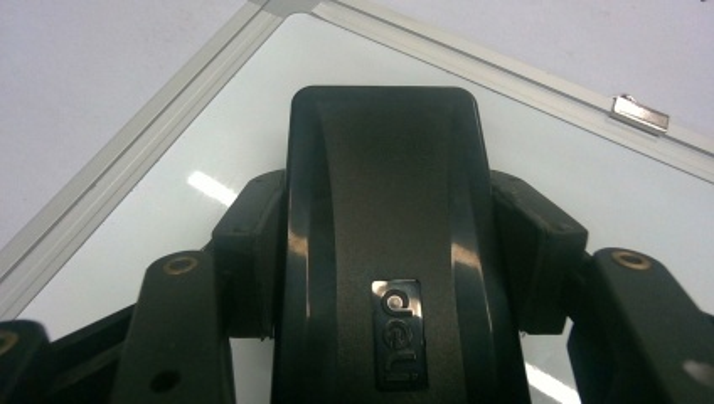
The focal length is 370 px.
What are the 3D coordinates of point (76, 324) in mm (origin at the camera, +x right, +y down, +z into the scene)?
(-77, 34, 101)

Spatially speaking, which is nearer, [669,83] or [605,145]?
[605,145]

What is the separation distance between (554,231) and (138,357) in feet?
0.229

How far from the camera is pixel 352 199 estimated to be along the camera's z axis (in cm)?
8.1

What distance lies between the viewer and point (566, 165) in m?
0.123

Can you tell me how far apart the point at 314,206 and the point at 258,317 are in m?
0.025

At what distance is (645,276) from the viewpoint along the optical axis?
63 millimetres

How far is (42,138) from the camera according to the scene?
132mm

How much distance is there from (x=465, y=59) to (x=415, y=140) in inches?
2.78

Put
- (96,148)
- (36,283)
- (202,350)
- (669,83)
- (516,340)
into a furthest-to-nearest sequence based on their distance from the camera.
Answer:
(669,83) > (96,148) > (36,283) > (516,340) > (202,350)

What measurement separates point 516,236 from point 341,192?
38 mm

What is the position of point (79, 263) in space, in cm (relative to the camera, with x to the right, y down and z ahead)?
(-8.3, 1.9, 10.9)

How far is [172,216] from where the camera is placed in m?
0.113

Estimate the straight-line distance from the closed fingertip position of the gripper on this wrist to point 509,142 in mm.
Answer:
53

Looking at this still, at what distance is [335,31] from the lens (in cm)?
14.5

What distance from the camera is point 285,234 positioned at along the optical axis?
0.081 metres

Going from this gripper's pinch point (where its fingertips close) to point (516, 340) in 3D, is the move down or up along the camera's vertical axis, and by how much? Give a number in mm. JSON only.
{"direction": "down", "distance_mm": 21}

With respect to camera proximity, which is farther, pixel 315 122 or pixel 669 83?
pixel 669 83

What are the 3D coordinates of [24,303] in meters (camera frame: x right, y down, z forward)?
(-0.096, 0.030, 0.106)

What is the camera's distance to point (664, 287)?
0.198 ft

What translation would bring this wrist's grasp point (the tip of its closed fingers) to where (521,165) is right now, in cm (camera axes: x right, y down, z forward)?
(4.6, -1.9, 1.0)

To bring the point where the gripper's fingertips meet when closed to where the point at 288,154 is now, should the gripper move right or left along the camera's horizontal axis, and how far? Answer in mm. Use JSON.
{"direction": "left", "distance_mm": 25}

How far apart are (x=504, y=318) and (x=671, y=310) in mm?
26

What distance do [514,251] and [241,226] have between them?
0.056 meters

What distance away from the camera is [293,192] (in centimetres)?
8.2

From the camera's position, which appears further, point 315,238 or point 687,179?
point 687,179

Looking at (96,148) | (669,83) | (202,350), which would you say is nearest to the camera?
(202,350)
